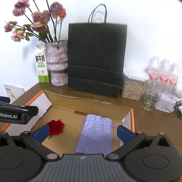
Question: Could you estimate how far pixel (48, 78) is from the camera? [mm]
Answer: 582 millimetres

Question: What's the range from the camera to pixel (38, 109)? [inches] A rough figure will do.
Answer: 13 inches

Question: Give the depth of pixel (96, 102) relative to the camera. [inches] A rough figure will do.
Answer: 13 inches

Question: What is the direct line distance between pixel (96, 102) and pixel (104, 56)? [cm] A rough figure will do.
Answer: 20 centimetres

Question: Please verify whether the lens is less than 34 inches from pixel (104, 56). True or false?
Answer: true

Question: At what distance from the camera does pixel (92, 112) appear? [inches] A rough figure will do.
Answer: 14 inches

